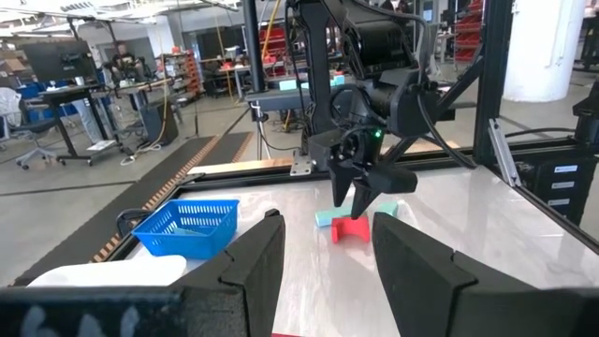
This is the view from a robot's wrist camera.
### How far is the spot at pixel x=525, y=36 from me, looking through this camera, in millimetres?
Approximately 3328 mm.

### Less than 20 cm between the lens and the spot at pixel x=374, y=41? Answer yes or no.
No.

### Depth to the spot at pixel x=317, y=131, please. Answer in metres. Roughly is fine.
Approximately 0.65 m.

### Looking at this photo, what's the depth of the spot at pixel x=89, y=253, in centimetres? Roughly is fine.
Approximately 200 cm.

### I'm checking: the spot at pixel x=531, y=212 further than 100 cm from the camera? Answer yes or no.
No.

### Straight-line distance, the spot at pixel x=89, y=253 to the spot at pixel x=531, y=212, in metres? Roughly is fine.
Approximately 2.40 m.

